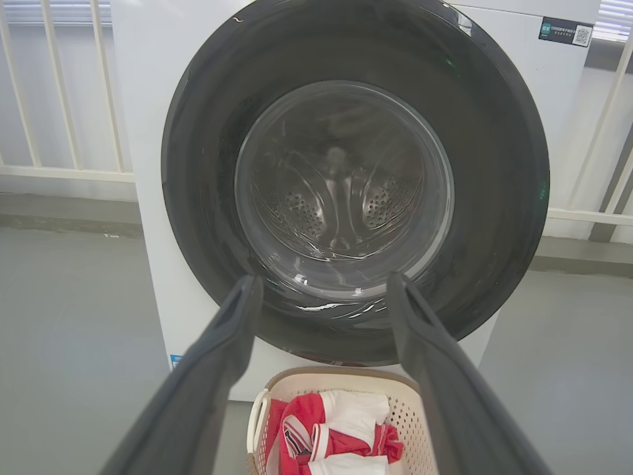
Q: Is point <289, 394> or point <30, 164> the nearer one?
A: Point <289, 394>.
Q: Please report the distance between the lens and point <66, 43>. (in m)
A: Approx. 1.232 m.
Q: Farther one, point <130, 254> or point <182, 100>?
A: Point <130, 254>.
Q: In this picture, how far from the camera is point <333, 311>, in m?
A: Approx. 0.516 m.
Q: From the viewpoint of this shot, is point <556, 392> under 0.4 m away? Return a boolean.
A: False
